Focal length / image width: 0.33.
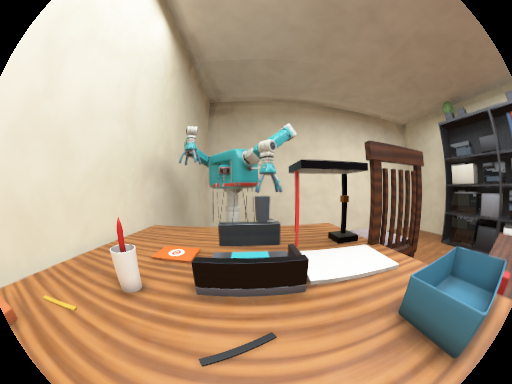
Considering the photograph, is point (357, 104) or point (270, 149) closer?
point (270, 149)

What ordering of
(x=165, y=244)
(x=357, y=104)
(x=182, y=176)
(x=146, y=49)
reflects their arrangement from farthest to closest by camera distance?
(x=357, y=104) > (x=182, y=176) > (x=146, y=49) > (x=165, y=244)

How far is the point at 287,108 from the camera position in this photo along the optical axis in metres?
2.932

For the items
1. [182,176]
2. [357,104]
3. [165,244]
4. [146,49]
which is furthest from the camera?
[357,104]

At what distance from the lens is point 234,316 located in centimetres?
26.5

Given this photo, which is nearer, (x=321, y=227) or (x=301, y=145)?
(x=321, y=227)

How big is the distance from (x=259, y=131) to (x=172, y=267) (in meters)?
2.817

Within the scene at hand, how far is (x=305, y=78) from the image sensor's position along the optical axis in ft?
6.875

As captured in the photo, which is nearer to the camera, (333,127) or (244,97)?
(244,97)

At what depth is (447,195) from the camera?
1631mm

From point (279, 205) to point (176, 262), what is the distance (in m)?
2.551

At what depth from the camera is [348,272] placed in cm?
38.1

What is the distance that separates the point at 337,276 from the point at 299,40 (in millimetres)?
2167

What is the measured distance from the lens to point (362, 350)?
0.452 feet

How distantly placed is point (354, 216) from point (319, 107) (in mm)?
2324

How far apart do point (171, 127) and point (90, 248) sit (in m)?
1.276

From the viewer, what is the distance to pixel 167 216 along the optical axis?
53.81 inches

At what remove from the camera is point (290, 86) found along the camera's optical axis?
236.1 centimetres

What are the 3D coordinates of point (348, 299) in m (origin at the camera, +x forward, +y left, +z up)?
(0.282, -0.205, -0.238)

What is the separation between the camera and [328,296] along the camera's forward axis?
310 millimetres

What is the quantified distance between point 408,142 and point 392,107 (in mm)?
1305

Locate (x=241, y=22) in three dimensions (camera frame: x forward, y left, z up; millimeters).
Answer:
(1077, 145, 1692)

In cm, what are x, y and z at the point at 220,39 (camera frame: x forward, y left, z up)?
(130.9, 39.4, 169.3)
